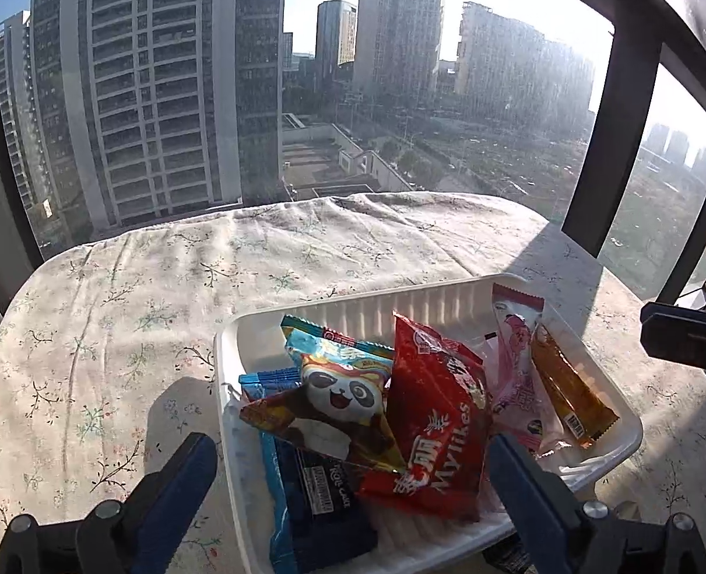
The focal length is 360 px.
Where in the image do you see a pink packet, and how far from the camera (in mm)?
(516,375), 204 mm

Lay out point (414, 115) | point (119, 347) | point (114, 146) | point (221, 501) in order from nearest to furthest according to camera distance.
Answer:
point (221, 501) → point (119, 347) → point (114, 146) → point (414, 115)

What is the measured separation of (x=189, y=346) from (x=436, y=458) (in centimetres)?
20.4

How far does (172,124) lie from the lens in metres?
0.402

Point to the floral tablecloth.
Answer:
[117,340]

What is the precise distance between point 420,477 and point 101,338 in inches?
11.18

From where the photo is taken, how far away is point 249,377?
0.732ft

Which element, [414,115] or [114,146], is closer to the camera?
[114,146]

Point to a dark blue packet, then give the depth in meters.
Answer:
[315, 509], 0.145 meters

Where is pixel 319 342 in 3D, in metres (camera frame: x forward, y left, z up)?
(0.199, 0.019, -0.031)

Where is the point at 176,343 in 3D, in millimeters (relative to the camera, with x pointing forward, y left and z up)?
(262, 144, -43)

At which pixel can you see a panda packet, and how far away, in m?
(339, 398), 0.156 m

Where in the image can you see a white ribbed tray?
(350, 305)

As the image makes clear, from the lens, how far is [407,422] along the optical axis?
171 mm

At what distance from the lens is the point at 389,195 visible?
0.499 m

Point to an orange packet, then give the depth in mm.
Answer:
(572, 392), 220 mm

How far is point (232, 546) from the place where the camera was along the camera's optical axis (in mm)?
146

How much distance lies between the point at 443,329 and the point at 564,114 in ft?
1.938

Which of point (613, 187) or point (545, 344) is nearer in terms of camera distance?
point (545, 344)

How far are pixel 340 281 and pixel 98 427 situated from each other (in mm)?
246

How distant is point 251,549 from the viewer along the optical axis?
124 mm

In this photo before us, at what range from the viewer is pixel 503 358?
0.220m

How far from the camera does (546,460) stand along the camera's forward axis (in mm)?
191
